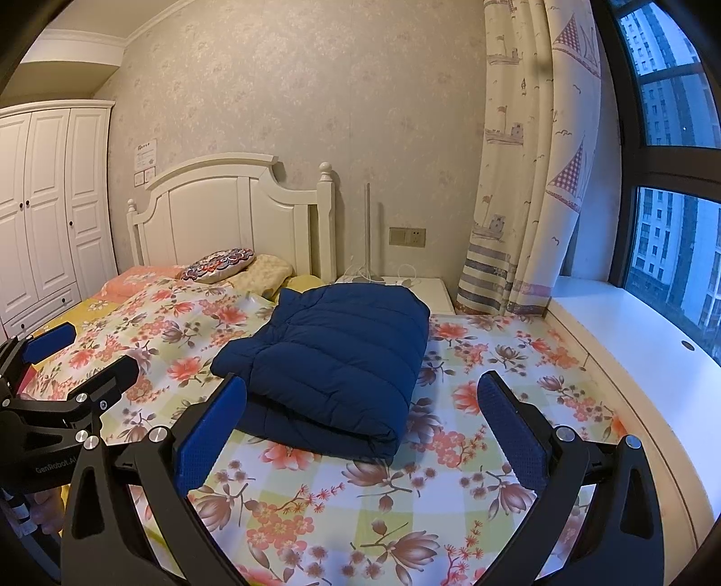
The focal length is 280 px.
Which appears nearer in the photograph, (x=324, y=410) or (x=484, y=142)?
(x=324, y=410)

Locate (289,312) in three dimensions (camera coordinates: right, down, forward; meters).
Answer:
(-0.118, 0.024, 0.433)

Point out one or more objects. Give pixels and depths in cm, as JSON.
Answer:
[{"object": "white nightstand", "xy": [432, 288], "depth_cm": 123.7}, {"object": "curtain", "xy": [527, 180], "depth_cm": 68.2}]

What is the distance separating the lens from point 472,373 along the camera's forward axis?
458 millimetres

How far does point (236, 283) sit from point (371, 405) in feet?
3.208

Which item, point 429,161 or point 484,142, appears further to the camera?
point 429,161

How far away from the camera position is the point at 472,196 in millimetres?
1193

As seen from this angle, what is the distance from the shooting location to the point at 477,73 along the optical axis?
935 mm

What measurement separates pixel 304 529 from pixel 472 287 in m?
0.996

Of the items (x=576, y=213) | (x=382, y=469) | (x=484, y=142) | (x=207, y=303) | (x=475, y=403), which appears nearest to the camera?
(x=382, y=469)

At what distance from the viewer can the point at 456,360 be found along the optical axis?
0.497 metres

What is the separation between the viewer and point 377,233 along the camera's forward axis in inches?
52.36

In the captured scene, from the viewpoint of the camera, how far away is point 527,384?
0.409 meters

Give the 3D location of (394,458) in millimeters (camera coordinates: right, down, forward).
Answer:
(39, 200, 303)

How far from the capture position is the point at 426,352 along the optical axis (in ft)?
1.719

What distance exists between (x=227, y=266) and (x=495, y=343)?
106.8 cm

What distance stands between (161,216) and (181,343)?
141.8 cm

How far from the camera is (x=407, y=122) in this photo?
1.104m
